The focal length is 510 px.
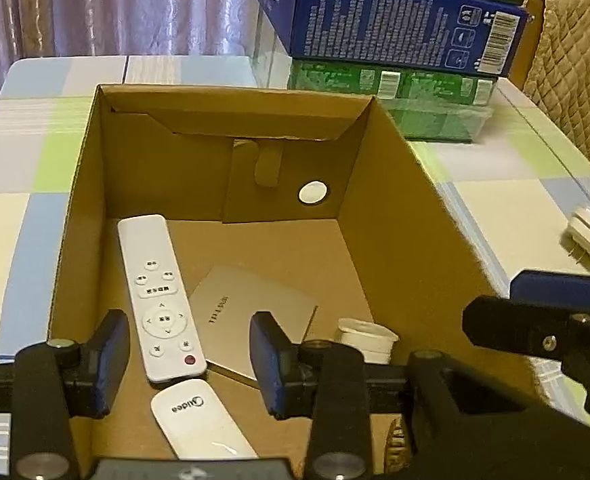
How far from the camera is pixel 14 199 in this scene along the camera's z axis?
1.314ft

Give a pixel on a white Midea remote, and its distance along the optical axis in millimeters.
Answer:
(204, 419), 289 millimeters

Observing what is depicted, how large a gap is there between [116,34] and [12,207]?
1.182m

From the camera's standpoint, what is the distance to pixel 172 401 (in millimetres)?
293

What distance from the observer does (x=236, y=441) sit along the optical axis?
11.15 inches

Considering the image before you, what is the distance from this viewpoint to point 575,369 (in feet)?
0.454

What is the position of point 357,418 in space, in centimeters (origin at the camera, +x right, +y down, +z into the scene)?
(1.1, 2.8, 7.7)

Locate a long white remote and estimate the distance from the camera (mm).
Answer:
(156, 297), 342 mm

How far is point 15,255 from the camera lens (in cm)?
35.8

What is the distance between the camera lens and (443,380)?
0.092m

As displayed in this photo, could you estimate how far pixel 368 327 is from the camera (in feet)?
1.114

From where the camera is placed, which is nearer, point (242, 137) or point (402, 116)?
point (242, 137)

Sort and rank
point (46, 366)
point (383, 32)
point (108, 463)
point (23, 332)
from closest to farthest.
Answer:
point (108, 463)
point (46, 366)
point (23, 332)
point (383, 32)

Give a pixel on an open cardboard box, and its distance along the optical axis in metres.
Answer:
[414,202], 0.330 metres

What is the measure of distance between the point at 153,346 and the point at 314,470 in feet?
0.890

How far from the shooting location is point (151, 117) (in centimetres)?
34.7

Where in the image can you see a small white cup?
(366, 337)

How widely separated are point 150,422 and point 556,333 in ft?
0.792

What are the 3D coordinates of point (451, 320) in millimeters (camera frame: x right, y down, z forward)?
(93, 47, 287)

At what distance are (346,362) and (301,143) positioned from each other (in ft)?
1.007
